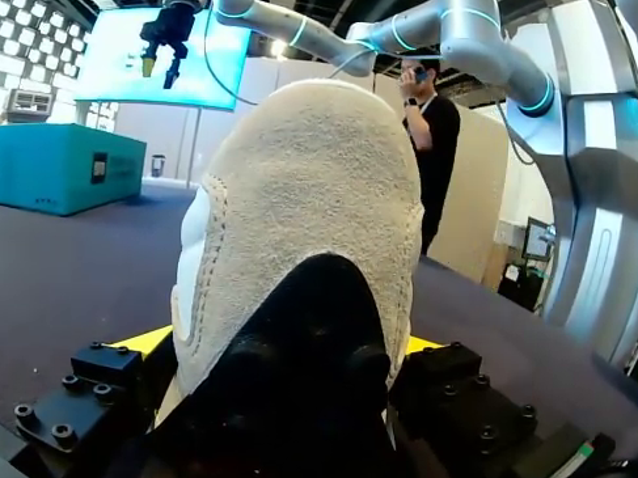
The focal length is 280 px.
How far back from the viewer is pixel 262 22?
1.766ft

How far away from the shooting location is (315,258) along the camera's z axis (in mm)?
68

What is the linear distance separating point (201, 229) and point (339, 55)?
0.769 m

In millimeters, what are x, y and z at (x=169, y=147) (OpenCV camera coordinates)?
(-1236, -772, 1990)

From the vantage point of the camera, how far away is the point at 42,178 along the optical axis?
0.807ft

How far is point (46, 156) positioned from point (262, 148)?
16.55 inches

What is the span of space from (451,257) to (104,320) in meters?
2.822

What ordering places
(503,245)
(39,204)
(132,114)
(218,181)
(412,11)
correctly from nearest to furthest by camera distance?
(218,181) < (39,204) < (412,11) < (132,114) < (503,245)

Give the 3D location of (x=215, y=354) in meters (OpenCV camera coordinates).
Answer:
(-0.026, 0.031, 0.065)

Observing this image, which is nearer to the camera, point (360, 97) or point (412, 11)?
point (360, 97)

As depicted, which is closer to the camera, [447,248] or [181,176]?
[181,176]

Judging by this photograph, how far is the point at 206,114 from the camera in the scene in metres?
1.972

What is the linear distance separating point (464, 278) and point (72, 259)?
0.517m

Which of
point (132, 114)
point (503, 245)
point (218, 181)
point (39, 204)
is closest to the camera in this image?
point (218, 181)

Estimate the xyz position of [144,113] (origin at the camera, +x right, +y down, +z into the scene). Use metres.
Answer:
(-1.477, -1.095, 1.870)

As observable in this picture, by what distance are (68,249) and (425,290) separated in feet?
1.312

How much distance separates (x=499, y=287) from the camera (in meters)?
2.214

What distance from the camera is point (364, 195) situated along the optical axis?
0.074 meters

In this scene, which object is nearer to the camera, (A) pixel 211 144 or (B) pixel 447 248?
(A) pixel 211 144

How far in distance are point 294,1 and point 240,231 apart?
5.656 meters

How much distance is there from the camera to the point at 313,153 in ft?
0.234

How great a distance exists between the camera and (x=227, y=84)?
1296 mm

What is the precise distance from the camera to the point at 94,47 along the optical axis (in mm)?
923
